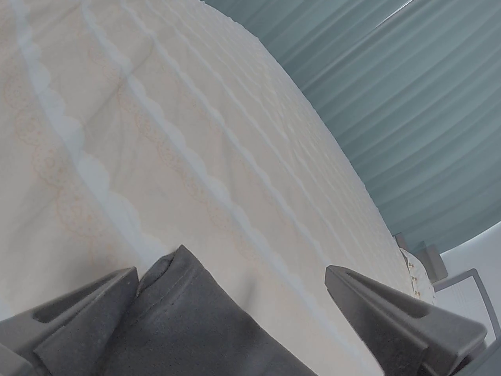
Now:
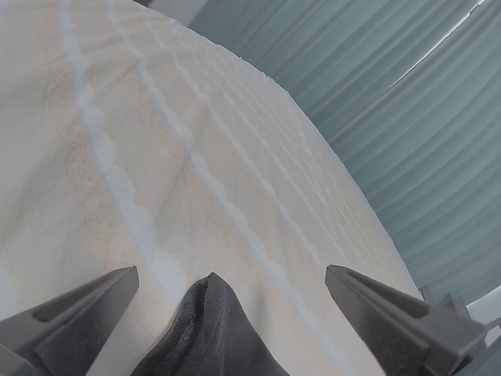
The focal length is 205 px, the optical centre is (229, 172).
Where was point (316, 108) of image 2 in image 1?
[290, 55]
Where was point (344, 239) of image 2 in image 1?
[305, 172]
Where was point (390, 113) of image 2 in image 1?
[365, 61]
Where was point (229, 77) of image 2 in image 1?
[186, 17]
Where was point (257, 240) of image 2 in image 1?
[195, 157]
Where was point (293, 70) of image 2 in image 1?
[265, 16]
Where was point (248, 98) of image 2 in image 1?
[205, 36]
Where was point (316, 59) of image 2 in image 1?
[290, 5]
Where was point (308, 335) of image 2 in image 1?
[254, 253]
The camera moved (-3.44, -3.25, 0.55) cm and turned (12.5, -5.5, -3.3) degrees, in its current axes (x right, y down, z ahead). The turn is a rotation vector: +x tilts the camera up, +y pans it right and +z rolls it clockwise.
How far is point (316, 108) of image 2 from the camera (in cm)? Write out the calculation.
Same point in image 1: (290, 55)
Lens distortion: too large to triangulate
Depth ≈ 124.0 cm
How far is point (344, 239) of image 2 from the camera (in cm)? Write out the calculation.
Same point in image 1: (305, 172)
Lens distortion: too large to triangulate
Depth ≈ 31.1 cm
